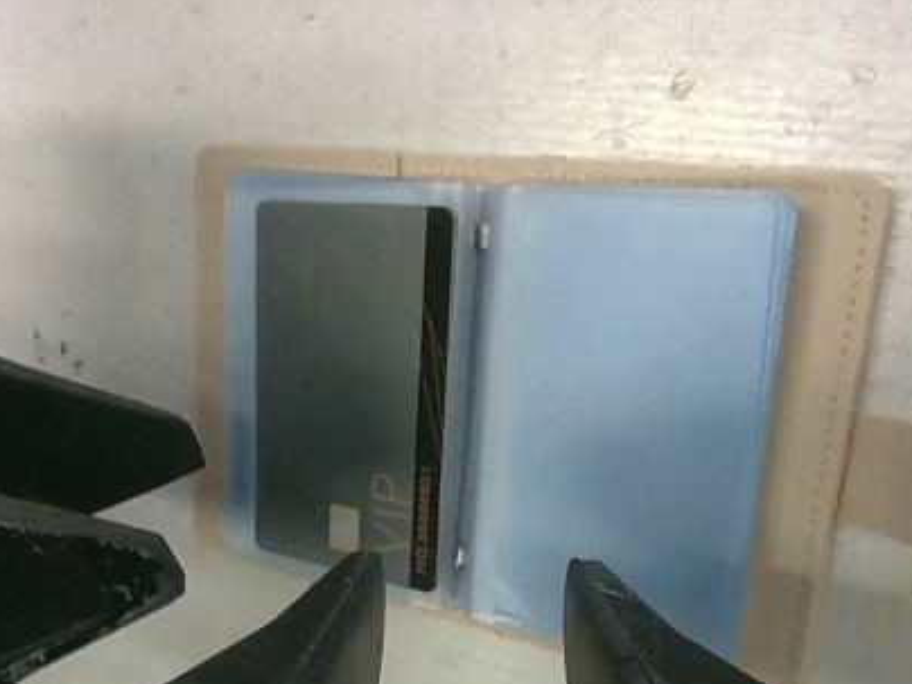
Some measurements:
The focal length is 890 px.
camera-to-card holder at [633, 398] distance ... 174mm
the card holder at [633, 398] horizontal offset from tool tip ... right: 31mm
